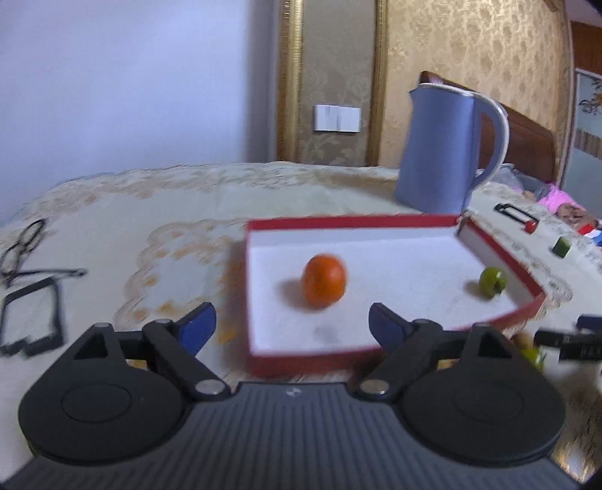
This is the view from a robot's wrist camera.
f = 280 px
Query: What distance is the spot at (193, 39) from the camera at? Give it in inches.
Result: 26.6 in
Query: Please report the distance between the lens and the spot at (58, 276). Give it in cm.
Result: 24.3 cm
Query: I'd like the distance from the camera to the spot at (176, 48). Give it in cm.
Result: 67.3 cm
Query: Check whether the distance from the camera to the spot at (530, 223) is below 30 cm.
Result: no
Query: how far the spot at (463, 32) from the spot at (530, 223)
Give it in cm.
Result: 112.9 cm
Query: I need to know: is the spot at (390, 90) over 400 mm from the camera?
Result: yes
